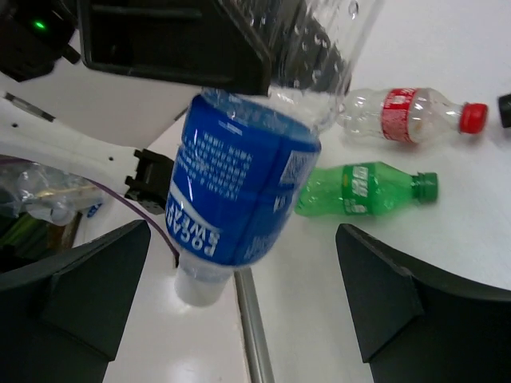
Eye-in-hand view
If you guide a person facing the camera toward the red-labelled bottle near (407,111) by clock directions, with 12 straight ahead, is it closer to 3 o'clock or 9 o'clock? -> 9 o'clock.
After giving the photo a quarter turn to the left, is the gripper above or below the green bottle near (364,187)? -> Below.
If the photo is trimmed a little at a time from the bottom, which of the green bottle near (364,187) or the red-labelled bottle near (407,111) gets cut off first? -> The green bottle.
